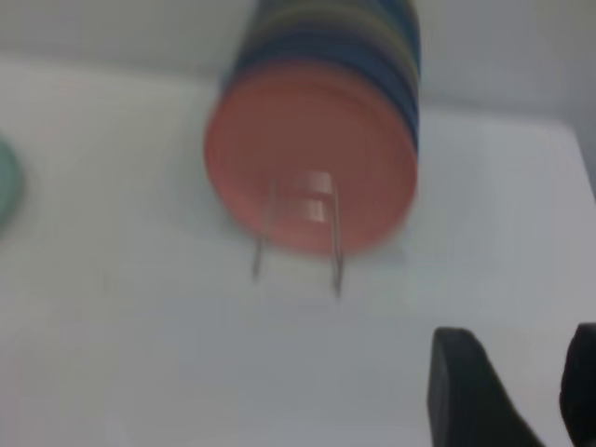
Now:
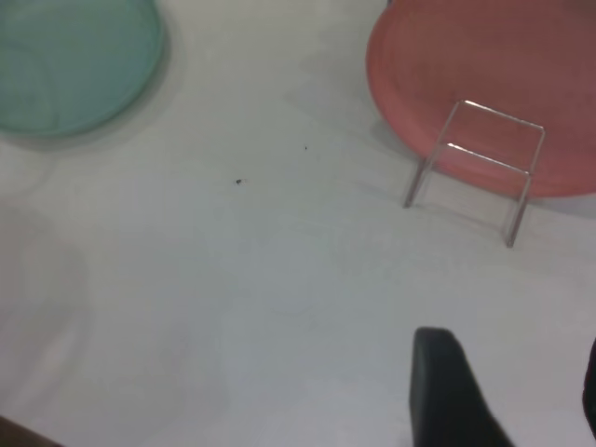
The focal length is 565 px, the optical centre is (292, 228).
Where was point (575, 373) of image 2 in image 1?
[405, 379]
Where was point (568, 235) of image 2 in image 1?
[378, 280]
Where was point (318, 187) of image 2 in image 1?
[176, 274]
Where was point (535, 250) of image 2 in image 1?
[357, 294]
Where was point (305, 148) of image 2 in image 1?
[161, 245]
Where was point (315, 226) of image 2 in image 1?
[177, 304]
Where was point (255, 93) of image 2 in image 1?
[111, 210]
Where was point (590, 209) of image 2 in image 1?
[390, 260]
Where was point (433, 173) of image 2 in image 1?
[270, 251]
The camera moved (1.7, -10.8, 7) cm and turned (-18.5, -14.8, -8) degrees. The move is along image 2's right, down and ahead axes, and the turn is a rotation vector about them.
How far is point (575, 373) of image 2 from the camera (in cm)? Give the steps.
Match in image 1: (405, 379)
Lens distortion: small
Without the rotation = (405, 379) rotated by (18.5, 14.8, 8) degrees = (551, 223)
Shift in y = 223 − 373 = -150 px
Pixels from centre = 223 − 228 = -5 px
Depth = (focal length × move down − pixels from centre × move ahead) / shift = (565 × (-10.8) − (-5) × 7) / (-150) = (-6102 − (-35)) / (-150) = -6067 / (-150) = 40.4 cm
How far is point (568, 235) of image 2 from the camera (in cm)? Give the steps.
Match in image 1: (378, 280)
Lens distortion: small
Without the rotation = (378, 280) rotated by (18.5, 14.8, 8) degrees = (546, 115)
Shift in y = 115 − 235 = -120 px
Pixels from centre = 115 − 228 = -113 px
Depth = (focal length × move down − pixels from centre × move ahead) / shift = (565 × (-10.8) − (-113) × 7) / (-120) = (-6102 − (-791)) / (-120) = -5311 / (-120) = 44.3 cm
